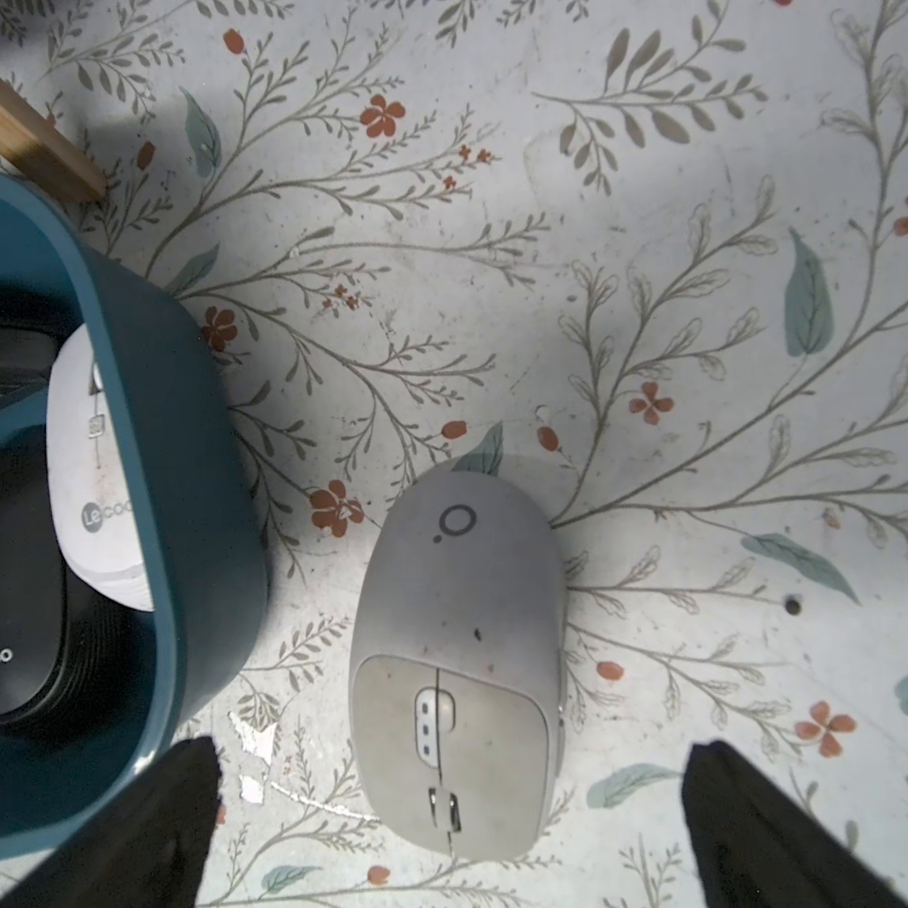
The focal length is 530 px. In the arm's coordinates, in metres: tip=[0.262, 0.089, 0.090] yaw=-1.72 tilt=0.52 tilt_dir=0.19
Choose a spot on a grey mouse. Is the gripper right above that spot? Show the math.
Grey mouse: pixel (455, 680)
Spot straight below the gripper: (493, 680)
Gap right in the picture ≈ -0.010 m
Gap up in the picture ≈ 0.000 m
Picture right, in the arm's axes = (cos(yaw), sin(yaw)) = (cos(-1.72), sin(-1.72)) = (-0.149, -0.989)
Picture up, in the arm's axes = (-sin(yaw), cos(yaw)) = (0.989, -0.149)
Move = gap right × picture right + gap up × picture up = -0.010 × (-0.149, -0.989) + 0.000 × (0.989, -0.149) = (0.001, 0.010) m
Goal = tip + move = (0.262, 0.089) + (0.001, 0.010) = (0.263, 0.099) m
Distance to move = √(0.001² + 0.010²) = 0.010 m
Lined up (within 0.02 m)? 0.010 < 0.02, so yes
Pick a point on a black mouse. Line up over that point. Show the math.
Black mouse: pixel (28, 630)
Spot straight below the gripper: (493, 680)
Gap right in the picture ≈ -0.155 m
Gap up in the picture ≈ 0.001 m
Picture right, in the arm's axes = (cos(yaw), sin(yaw)) = (cos(-1.72), sin(-1.72)) = (-0.149, -0.989)
Picture up, in the arm's axes = (-sin(yaw), cos(yaw)) = (0.989, -0.149)
Move = gap right × picture right + gap up × picture up = -0.155 × (-0.149, -0.989) + 0.001 × (0.989, -0.149) = (0.024, 0.153) m
Goal = tip + move = (0.262, 0.089) + (0.024, 0.153) = (0.286, 0.242) m
Distance to move = √(0.024² + 0.153²) = 0.155 m
Lined up before moving (within 0.02 m)? 0.155 ≥ 0.02, so no
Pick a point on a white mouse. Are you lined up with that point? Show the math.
White mouse: pixel (86, 479)
Spot straight below the gripper: (493, 680)
Gap right in the picture ≈ -0.129 m
Gap up in the picture ≈ 0.047 m
Picture right, in the arm's axes = (cos(yaw), sin(yaw)) = (cos(-1.72), sin(-1.72)) = (-0.149, -0.989)
Picture up, in the arm's axes = (-sin(yaw), cos(yaw)) = (0.989, -0.149)
Move = gap right × picture right + gap up × picture up = -0.129 × (-0.149, -0.989) + 0.047 × (0.989, -0.149) = (0.066, 0.121) m
Goal = tip + move = (0.262, 0.089) + (0.066, 0.121) = (0.328, 0.210) m
Distance to move = √(0.066² + 0.121²) = 0.138 m
Lined up (within 0.02 m)? 0.138 ≥ 0.02, so no
